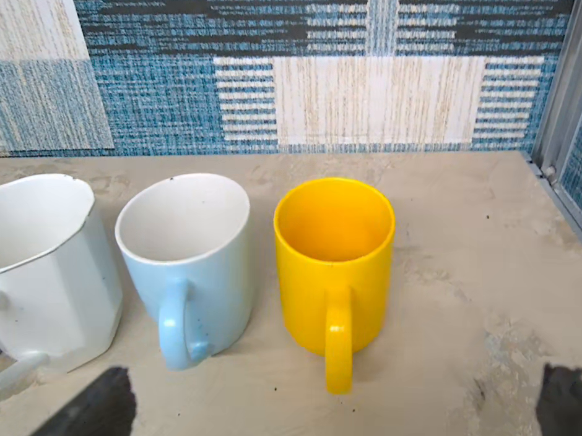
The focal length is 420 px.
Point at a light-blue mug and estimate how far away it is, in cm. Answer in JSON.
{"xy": [181, 234], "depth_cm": 31.8}
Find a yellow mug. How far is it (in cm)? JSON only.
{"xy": [334, 216], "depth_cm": 32.2}
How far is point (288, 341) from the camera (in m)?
0.316
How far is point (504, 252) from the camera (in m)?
0.388
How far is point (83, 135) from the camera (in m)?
0.529
